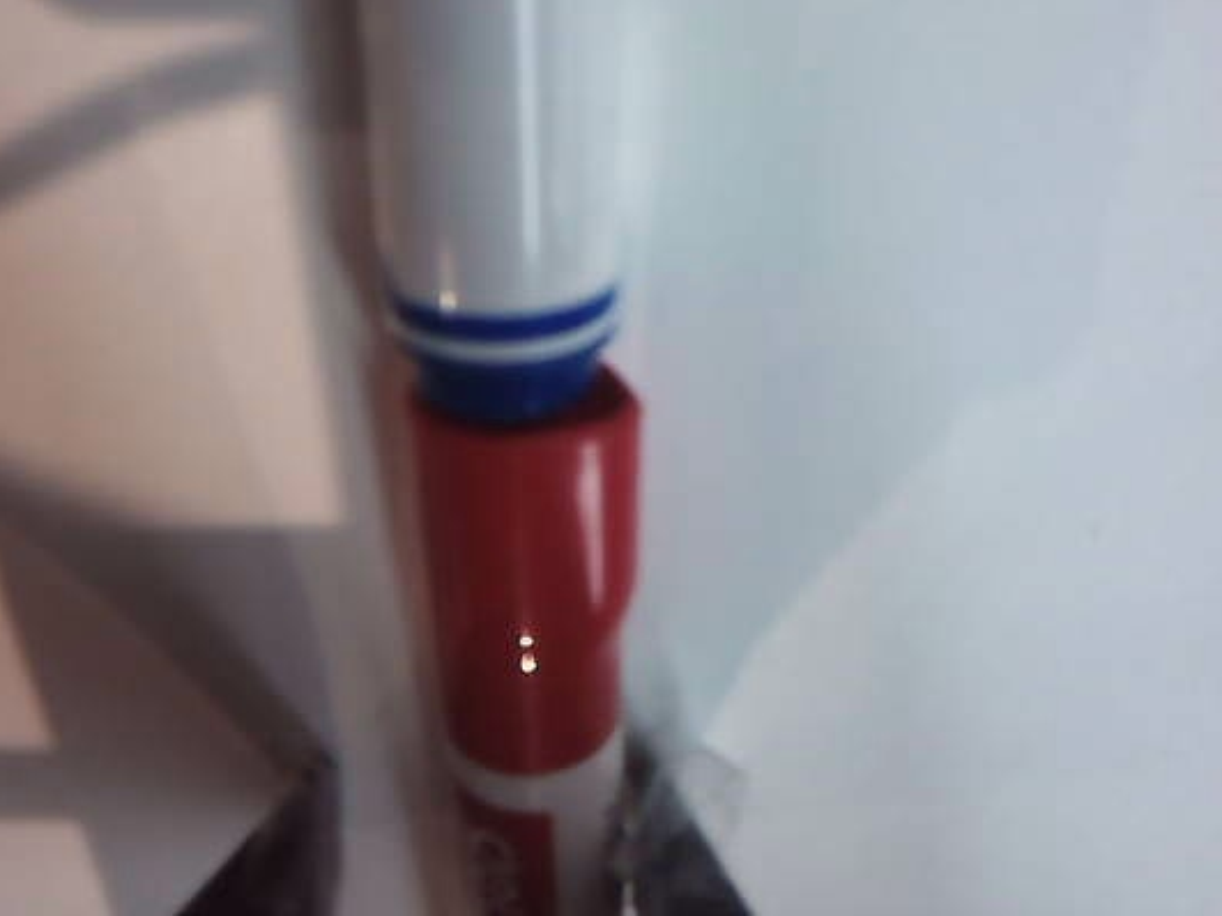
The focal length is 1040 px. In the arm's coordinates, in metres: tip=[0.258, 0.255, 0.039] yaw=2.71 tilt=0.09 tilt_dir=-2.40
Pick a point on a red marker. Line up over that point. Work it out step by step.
Red marker: at (525, 597)
Going straight down, the gripper lands at: (492, 767)
Error right in the image: about 0.004 m
Error up in the image: about 0.027 m
Image right, in the arm's axes = (cos(yaw), sin(yaw)) = (cos(2.71), sin(2.71)) = (-0.908, 0.418)
Image up, in the arm's axes = (-sin(yaw), cos(yaw)) = (-0.418, -0.908)
Move = error right * image right + error up * image up = 0.004 * (-0.908, 0.418) + 0.027 * (-0.418, -0.908) = (-0.015, -0.023) m
Goal = tip + move = (0.258, 0.255) + (-0.015, -0.023) = (0.243, 0.232) m
Distance to move = sqrt((-0.015)^2 + (-0.023)^2) = 0.027 m
Lined up to begin with (within 0.02 m)? 0.027 >= 0.02, so no
